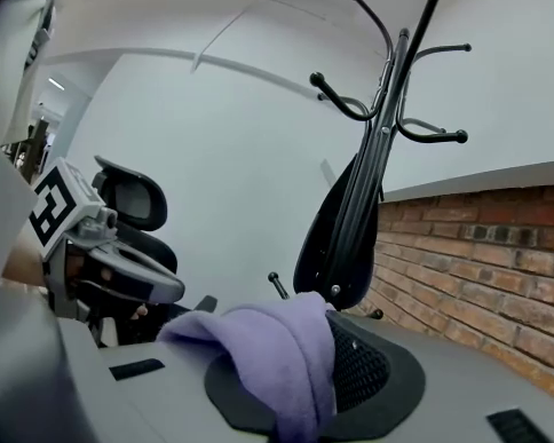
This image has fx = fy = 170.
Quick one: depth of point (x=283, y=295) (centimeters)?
29.0 cm, roughly.

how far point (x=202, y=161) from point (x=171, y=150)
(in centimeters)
The distance is about 25.5 cm.

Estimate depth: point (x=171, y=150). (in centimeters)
It's roughly 110.9 cm from the lens.

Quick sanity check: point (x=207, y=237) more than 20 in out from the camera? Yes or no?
yes

